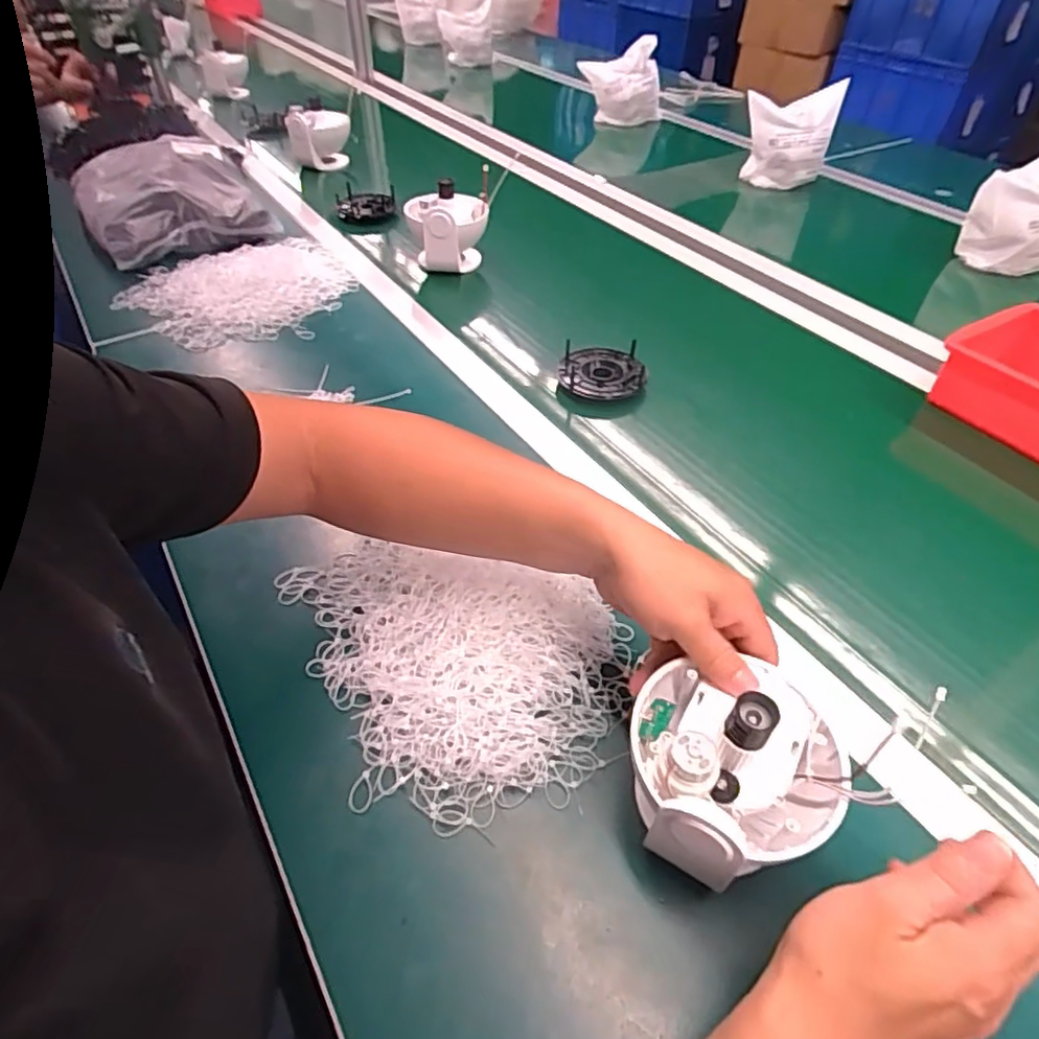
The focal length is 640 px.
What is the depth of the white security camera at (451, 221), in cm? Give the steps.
Opposite edges: (446, 178), (446, 273)
True size ≈ 13.7 cm
Size in pixels = 273 - 178 = 95 px
Distance = focal length * true size / size in pixels = 640 * 13.7 / 95 = 92.3 cm
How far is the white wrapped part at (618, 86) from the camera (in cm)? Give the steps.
Opposite edges: (643, 35), (643, 125)
True size ≈ 20.6 cm
Size in pixels = 125 - 35 = 90 px
Distance = focal length * true size / size in pixels = 640 * 20.6 / 90 = 146.5 cm
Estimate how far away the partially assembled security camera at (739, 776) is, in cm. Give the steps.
Opposite edges: (746, 658), (745, 875)
True size ≈ 12.4 cm
Size in pixels = sqrt((746 - 745)^2 + (875 - 658)^2) = 217 px
Distance = focal length * true size / size in pixels = 640 * 12.4 / 217 = 36.6 cm
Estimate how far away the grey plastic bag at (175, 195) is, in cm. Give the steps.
Opposite edges: (81, 220), (247, 181)
True size ≈ 25.9 cm
Size in pixels = sqrt((247 - 81)^2 + (220 - 181)^2) = 171 px
Distance = focal length * true size / size in pixels = 640 * 25.9 / 171 = 96.9 cm
